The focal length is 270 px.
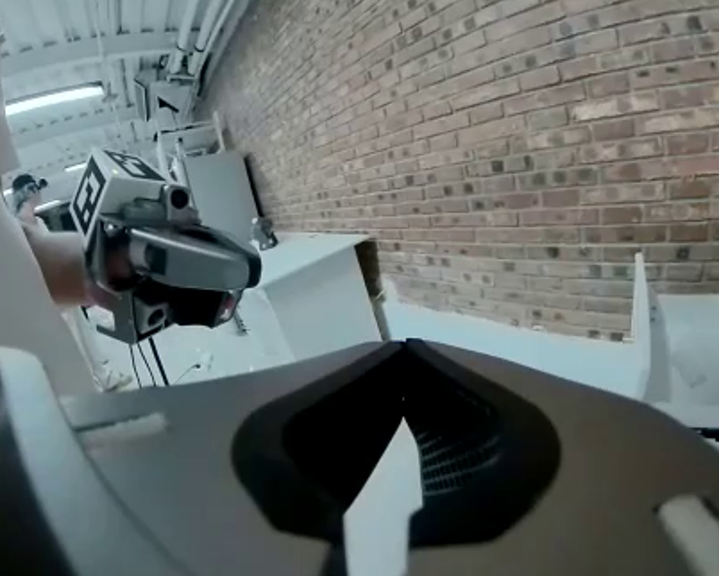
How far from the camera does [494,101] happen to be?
0.609m

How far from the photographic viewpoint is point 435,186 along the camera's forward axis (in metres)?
0.935

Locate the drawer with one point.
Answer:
(714,346)

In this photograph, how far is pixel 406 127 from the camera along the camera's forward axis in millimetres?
894

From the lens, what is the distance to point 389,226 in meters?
1.235

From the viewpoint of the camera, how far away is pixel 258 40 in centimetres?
137.5

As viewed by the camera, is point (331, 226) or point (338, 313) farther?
point (331, 226)

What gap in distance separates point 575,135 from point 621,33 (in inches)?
12.10

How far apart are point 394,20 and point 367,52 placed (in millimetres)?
186

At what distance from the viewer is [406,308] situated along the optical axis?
55.28 inches

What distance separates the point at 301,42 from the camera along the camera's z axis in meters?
1.082

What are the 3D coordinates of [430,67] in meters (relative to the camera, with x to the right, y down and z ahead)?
(0.222, -0.747, 0.695)

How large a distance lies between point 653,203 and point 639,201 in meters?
0.040

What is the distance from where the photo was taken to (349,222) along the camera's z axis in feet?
4.780

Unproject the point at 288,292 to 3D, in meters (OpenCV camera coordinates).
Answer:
(-0.291, 0.023, 1.141)

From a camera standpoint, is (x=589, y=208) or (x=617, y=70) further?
(x=589, y=208)

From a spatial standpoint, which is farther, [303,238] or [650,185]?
[303,238]

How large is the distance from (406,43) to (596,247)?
96.4 cm
